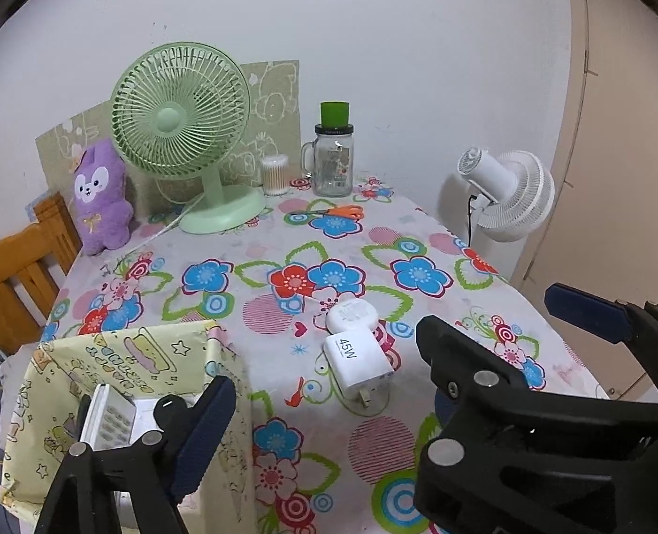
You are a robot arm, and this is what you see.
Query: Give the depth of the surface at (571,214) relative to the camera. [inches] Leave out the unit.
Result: 34.3
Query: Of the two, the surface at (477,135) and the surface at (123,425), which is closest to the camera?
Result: surface at (123,425)
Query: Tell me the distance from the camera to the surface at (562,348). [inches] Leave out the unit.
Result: 10.4
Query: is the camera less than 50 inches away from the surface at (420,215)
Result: Yes
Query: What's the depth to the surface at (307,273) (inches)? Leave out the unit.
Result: 14.9
